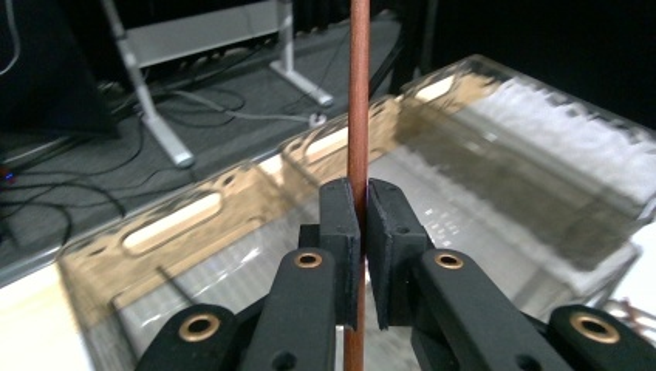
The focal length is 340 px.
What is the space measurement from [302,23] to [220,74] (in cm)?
72.7

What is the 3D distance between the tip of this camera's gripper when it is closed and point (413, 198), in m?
0.273

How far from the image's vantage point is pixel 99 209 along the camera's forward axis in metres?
1.191

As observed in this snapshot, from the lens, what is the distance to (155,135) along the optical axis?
143.5 centimetres

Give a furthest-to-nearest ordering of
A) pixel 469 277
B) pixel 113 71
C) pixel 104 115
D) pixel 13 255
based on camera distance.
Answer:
pixel 113 71
pixel 104 115
pixel 13 255
pixel 469 277

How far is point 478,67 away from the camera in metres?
0.466

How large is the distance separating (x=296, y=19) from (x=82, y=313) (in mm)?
2262

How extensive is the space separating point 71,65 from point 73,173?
1.414ft

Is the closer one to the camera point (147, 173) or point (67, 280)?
point (67, 280)

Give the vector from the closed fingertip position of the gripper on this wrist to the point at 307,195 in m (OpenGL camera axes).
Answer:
(-0.028, -0.001, -0.181)

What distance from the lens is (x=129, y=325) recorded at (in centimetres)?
26.3

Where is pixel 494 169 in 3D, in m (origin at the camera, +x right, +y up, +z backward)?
(0.158, 0.016, -0.318)

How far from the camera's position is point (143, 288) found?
0.285 metres

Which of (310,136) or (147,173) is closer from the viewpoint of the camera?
(310,136)

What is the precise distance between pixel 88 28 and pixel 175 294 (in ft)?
5.057

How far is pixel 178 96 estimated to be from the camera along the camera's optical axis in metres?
1.673

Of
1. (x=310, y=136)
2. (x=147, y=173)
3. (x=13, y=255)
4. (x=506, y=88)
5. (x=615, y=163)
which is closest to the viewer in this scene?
(x=310, y=136)

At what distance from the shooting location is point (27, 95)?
47.89 inches

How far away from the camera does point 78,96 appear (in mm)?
1178

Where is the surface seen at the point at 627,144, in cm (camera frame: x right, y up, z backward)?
(33.3, 4.6, -37.1)

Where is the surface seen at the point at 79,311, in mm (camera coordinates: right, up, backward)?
(-152, -77, -204)

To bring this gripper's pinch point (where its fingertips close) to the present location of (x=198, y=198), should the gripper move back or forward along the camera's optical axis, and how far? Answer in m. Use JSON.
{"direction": "forward", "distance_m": 0.170}

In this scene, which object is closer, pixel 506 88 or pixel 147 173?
pixel 506 88

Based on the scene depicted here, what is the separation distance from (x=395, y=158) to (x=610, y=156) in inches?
9.77

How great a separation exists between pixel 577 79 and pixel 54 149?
176.0cm

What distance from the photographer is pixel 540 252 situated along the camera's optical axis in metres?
0.320

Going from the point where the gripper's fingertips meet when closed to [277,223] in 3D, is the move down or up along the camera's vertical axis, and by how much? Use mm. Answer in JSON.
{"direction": "down", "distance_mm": 29}
